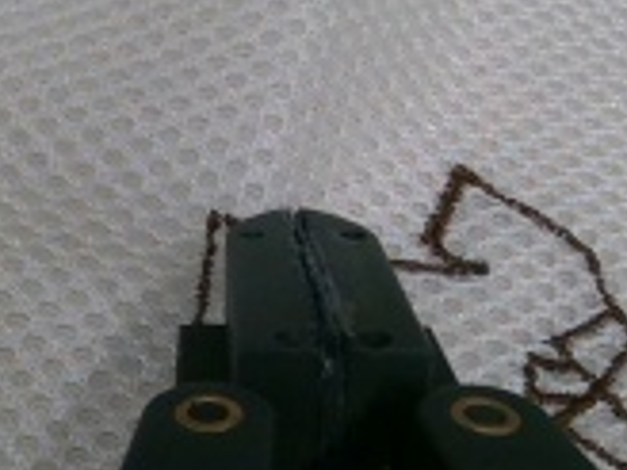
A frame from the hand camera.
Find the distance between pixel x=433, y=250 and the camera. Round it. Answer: 0.13 m
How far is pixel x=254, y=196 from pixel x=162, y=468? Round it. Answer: 0.06 m
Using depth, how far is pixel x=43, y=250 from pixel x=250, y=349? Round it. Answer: 0.05 m
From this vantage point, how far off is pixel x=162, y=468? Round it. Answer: 0.06 m
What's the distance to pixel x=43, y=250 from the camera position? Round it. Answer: 0.11 m
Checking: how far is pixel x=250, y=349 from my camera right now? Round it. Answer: 0.07 m
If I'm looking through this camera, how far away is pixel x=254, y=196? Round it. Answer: 0.12 m
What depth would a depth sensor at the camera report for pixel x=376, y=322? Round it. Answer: 0.08 m
